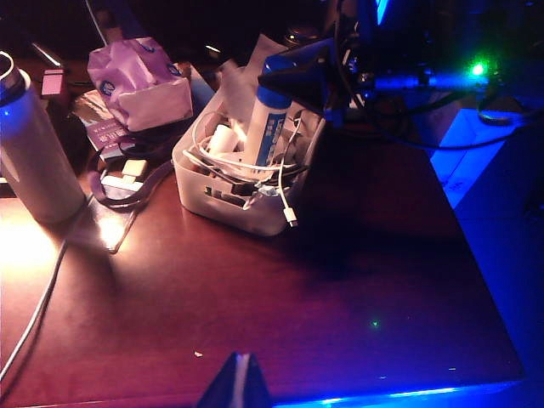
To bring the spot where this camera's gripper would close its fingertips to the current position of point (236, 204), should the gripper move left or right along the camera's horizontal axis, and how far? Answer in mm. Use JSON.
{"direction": "left", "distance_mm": 41}

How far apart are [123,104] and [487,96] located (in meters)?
0.430

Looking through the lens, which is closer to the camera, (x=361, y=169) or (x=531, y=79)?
(x=531, y=79)

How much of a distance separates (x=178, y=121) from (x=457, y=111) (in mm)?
460

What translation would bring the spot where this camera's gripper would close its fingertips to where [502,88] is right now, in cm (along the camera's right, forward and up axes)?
(18.3, 20.7, 12.9)

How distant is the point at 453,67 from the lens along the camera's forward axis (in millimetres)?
318

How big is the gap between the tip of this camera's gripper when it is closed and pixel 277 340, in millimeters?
342

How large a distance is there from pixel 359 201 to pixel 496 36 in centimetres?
28.7

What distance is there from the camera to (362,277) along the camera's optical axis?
474 mm

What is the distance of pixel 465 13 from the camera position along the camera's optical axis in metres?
0.292

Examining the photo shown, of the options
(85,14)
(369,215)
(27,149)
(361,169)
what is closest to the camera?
(27,149)

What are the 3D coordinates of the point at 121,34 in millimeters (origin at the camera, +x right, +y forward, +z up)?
(-271, 665, 293)

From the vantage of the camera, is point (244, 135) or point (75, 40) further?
point (75, 40)

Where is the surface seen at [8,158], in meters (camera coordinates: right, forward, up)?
(-0.272, 0.389, 0.047)

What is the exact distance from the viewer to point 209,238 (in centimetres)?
48.9

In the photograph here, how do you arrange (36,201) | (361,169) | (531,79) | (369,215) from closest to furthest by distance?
(531,79), (36,201), (369,215), (361,169)

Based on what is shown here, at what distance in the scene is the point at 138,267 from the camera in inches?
17.95

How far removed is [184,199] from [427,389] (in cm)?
35.3

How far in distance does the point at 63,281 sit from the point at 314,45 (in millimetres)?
373

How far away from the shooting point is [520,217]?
1612 millimetres

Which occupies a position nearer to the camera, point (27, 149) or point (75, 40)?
point (27, 149)

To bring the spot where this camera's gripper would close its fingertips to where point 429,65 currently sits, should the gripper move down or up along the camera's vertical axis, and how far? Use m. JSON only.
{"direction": "up", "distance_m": 0.155}

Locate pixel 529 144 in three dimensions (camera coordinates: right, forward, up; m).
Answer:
(1.222, 1.897, 0.299)

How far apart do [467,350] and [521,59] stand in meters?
0.308

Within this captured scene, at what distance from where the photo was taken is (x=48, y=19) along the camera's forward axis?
654 mm

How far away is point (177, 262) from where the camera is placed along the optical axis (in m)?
0.465

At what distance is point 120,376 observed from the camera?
0.384 metres
